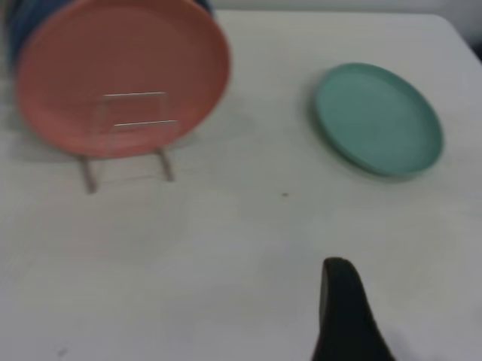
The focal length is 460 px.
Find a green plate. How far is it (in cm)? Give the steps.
Position in the image: (379, 122)
Endpoints: (321, 83), (436, 159)
Span in the image = √((436 − 321)² + (159 − 83)²) = 138 px
True span ≈ 19.2 cm
Depth = focal length × true span / span in the image = 460 × 19.2 / 138 = 64.0 cm
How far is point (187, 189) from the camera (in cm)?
51.2
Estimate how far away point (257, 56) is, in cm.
68.1
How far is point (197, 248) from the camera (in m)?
0.475
